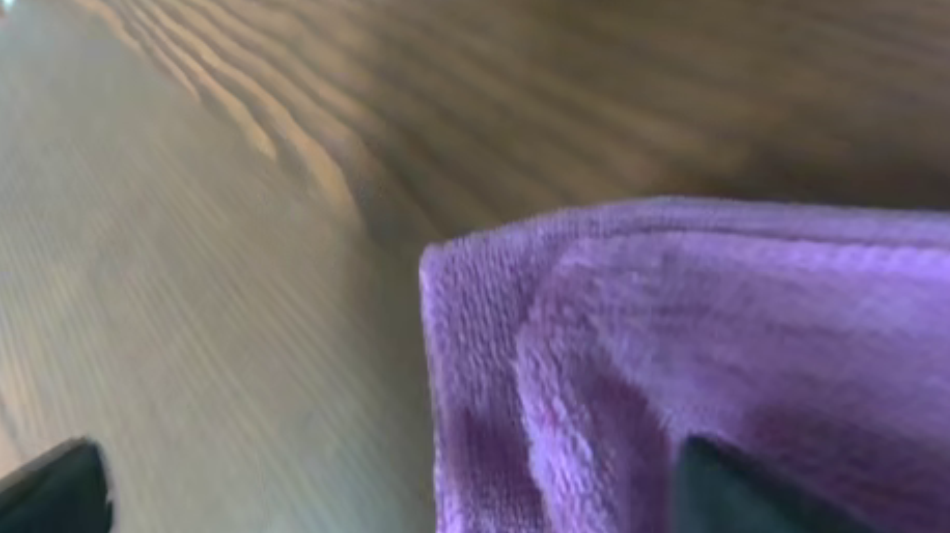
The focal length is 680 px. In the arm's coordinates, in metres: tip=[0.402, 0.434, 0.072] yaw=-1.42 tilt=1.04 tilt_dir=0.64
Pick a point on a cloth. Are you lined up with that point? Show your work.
Cloth: pixel (822, 337)
Where the gripper would land if it went straight down: (480, 503)
Error right in the image ≈ 0.055 m
Error up in the image ≈ 0.022 m
Image right, in the arm's axes = (cos(yaw), sin(yaw)) = (cos(-1.42), sin(-1.42)) = (0.150, -0.989)
Image up, in the arm's axes = (-sin(yaw), cos(yaw)) = (0.989, 0.150)
Move = error right · image right + error up · image up = 0.055 · (0.150, -0.989) + 0.022 · (0.989, 0.150) = (0.030, -0.051) m
Goal = tip + move = (0.402, 0.434) + (0.030, -0.051) = (0.432, 0.383) m
Distance to move = √(0.030² + (-0.051)²) = 0.059 m
Lined up (within 0.02 m)? 0.059 ≥ 0.02, so no
